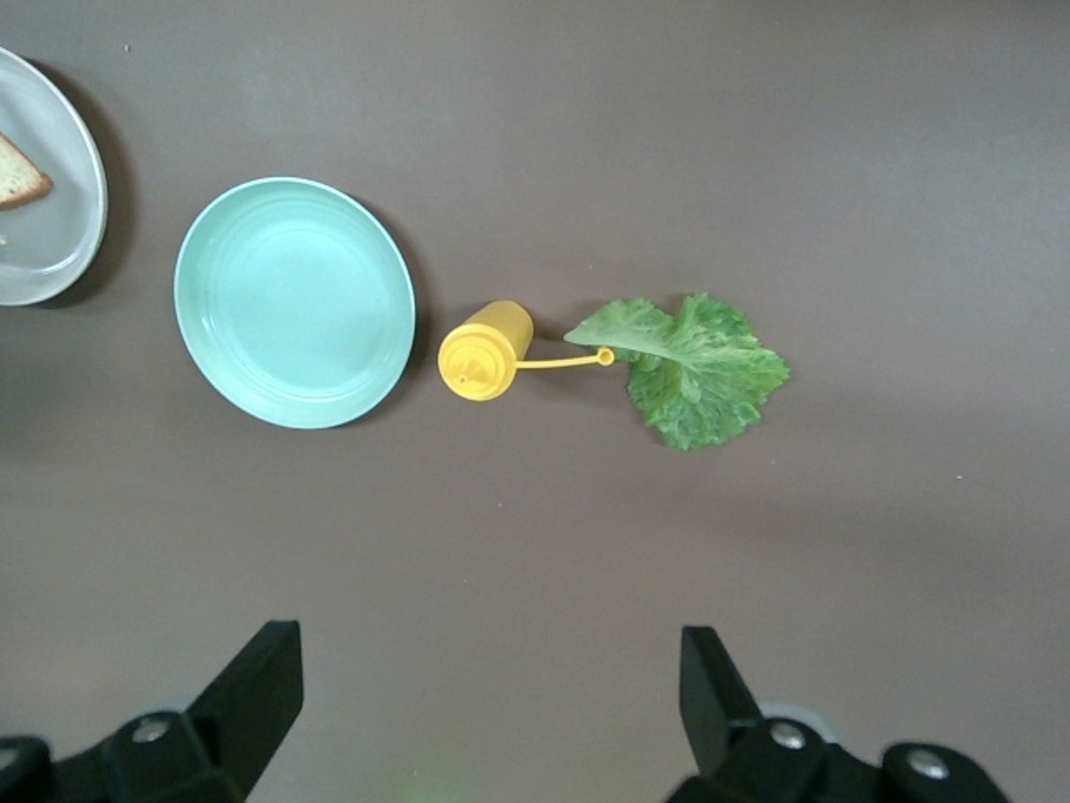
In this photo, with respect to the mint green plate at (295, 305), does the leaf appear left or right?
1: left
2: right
2
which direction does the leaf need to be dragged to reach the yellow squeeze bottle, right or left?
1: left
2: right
1
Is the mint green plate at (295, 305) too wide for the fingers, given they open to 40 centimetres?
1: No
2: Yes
1
